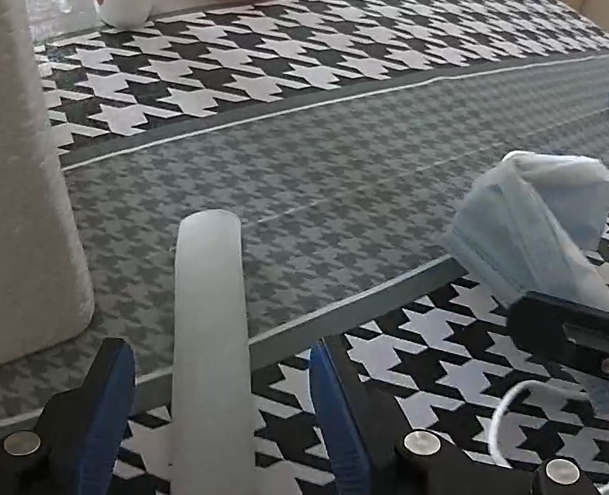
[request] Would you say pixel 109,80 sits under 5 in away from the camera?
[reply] no
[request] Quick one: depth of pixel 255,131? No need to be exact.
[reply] about 9 in
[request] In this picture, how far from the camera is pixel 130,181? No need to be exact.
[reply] about 7 in
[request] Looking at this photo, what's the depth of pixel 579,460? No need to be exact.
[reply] about 5 in
